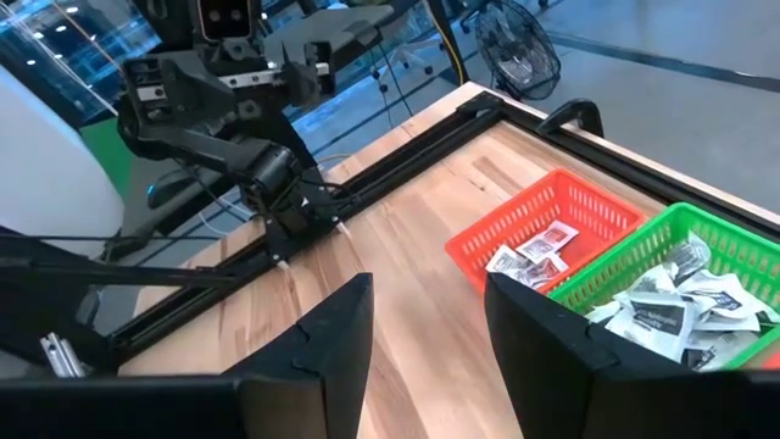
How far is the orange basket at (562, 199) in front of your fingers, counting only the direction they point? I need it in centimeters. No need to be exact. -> 31 centimeters
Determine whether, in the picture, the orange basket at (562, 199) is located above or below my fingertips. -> above
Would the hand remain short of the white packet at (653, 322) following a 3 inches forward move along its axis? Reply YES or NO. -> YES
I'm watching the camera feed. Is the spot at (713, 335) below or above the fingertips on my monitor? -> below
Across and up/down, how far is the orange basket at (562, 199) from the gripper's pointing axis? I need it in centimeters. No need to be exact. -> right by 17 centimeters and down by 8 centimeters
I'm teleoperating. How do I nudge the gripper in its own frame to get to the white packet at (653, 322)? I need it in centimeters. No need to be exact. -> right by 17 centimeters, down by 11 centimeters and forward by 14 centimeters
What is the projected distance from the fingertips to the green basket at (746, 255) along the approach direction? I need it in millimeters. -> 164 millimeters
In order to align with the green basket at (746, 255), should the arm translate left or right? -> right
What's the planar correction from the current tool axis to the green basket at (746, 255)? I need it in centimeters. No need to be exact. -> right by 25 centimeters and down by 7 centimeters
